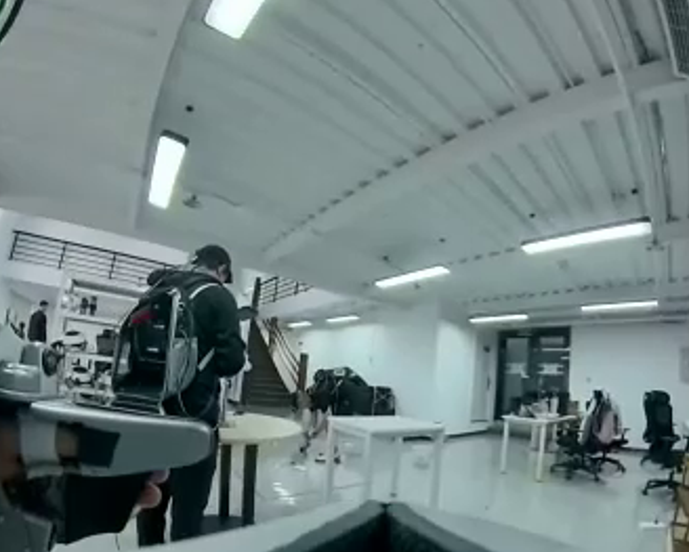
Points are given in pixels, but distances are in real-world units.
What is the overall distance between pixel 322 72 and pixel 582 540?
366.2cm

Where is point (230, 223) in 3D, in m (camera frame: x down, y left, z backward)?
(-0.698, 1.465, -4.087)

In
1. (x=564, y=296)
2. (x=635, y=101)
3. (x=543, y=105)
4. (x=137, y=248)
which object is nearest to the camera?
(x=635, y=101)

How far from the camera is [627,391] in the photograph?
374.9cm

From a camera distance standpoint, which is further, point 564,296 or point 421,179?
point 564,296

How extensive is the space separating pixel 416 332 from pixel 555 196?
331.9 centimetres

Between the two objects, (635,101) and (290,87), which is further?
(290,87)

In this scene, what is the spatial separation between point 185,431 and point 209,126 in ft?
9.191

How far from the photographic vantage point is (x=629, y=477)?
2506 millimetres

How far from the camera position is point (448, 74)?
179.1 cm

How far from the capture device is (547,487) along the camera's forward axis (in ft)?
8.238

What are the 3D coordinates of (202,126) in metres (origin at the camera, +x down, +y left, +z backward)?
(-1.213, 1.130, -2.447)

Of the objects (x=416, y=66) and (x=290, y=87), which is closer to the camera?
(x=416, y=66)

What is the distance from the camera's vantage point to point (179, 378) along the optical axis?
110.1cm

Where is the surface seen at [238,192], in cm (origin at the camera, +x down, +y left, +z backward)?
(-90.5, 111.9, -337.1)

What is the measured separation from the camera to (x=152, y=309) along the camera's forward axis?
1120mm

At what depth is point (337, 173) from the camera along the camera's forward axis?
291.3cm

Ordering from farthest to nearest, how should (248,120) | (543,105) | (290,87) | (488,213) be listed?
1. (488,213)
2. (248,120)
3. (290,87)
4. (543,105)

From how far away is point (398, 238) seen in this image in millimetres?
3937

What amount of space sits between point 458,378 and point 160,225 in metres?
5.186

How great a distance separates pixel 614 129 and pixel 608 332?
4.155m

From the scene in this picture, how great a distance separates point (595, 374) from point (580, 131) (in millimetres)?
4418

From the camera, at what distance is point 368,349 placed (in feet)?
17.628
